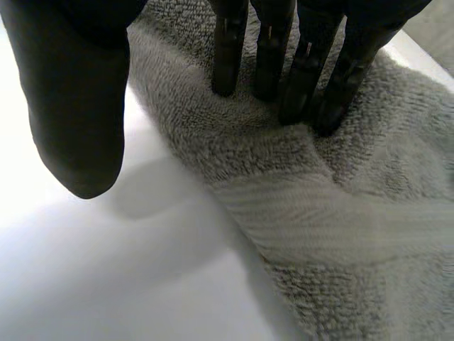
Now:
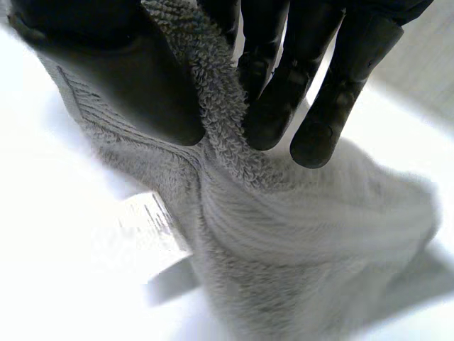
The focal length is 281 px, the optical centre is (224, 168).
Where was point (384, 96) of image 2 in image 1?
out of view
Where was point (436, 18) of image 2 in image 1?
out of view
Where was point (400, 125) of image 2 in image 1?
out of view
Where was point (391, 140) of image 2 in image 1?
out of view
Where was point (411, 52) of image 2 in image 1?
out of view
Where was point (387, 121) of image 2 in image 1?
out of view
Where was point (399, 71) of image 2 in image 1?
out of view
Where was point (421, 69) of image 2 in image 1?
out of view
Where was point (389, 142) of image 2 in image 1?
out of view
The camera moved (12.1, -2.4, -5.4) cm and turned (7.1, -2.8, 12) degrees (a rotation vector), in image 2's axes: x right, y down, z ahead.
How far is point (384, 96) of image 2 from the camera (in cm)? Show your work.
Same point in image 1: out of view, so can't triangulate
Estimated depth ≈ 57.2 cm
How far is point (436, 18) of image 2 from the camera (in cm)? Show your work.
Same point in image 1: out of view, so can't triangulate
Estimated depth ≈ 49.2 cm
